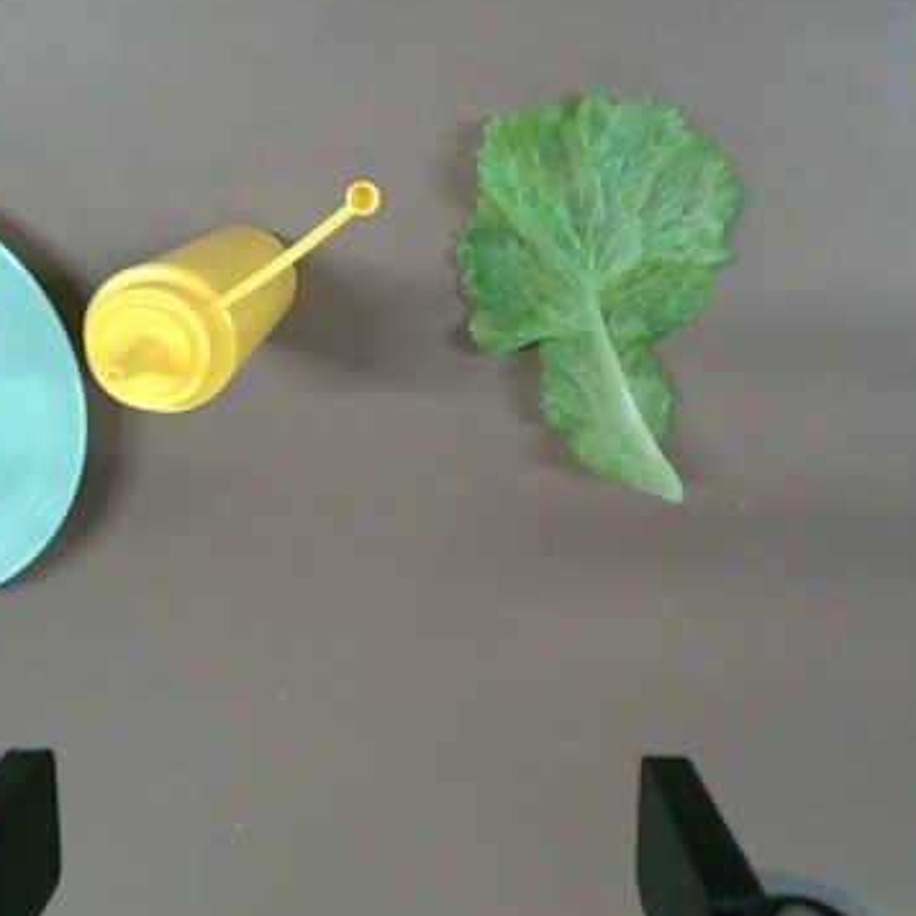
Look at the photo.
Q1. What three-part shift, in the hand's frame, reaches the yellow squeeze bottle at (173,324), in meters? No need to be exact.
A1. Left 0.06 metres; up 0.07 metres; forward 0.14 metres

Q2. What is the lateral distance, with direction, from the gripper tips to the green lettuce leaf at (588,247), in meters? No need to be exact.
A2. Right 0.08 metres

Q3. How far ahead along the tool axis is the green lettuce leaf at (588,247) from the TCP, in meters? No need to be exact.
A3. 0.26 metres

